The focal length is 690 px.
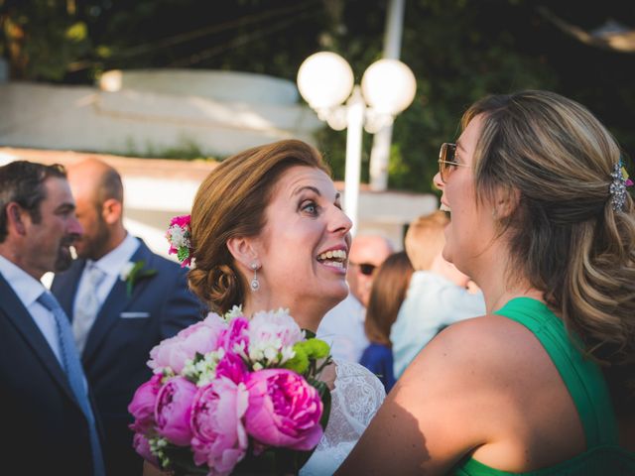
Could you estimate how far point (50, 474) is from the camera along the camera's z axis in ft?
10.9

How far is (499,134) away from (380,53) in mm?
10636

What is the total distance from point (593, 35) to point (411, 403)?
1134cm

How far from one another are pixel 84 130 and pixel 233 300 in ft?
28.6

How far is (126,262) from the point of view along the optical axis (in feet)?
16.2

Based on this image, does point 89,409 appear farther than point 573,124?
Yes

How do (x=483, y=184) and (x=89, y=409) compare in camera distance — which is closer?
(x=483, y=184)

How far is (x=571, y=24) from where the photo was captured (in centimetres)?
1372

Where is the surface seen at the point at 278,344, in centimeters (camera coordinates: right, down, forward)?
(-10, 27, 175)

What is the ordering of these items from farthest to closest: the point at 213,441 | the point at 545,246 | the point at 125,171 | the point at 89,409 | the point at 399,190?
the point at 399,190
the point at 125,171
the point at 89,409
the point at 545,246
the point at 213,441

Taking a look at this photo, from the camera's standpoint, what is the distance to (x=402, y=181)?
12039mm

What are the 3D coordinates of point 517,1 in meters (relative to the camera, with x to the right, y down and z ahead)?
(3.85, -4.56, 13.38)

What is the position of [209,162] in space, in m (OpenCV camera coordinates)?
(-1.58, -1.12, 10.22)

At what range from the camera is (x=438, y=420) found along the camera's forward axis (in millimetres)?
1769

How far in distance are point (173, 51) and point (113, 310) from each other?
32.3 feet

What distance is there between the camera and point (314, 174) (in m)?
2.98

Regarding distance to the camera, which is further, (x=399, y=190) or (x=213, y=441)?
(x=399, y=190)

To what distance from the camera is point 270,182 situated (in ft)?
9.63

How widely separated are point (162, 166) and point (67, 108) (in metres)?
3.15

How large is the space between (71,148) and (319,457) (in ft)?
30.4

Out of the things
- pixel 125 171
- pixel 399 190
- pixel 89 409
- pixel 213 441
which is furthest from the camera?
pixel 399 190

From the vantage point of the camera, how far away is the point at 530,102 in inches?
80.0

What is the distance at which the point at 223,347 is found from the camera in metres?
1.81
